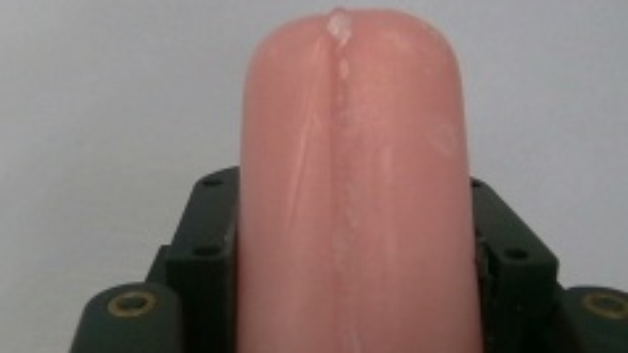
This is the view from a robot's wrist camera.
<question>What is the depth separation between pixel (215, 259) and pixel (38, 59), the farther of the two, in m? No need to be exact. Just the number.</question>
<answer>0.08</answer>
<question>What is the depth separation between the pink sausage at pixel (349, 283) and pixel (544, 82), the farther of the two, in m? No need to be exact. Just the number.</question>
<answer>0.10</answer>
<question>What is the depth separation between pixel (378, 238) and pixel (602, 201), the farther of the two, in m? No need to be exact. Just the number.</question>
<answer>0.09</answer>
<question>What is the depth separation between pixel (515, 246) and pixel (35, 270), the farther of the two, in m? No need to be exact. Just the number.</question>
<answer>0.06</answer>
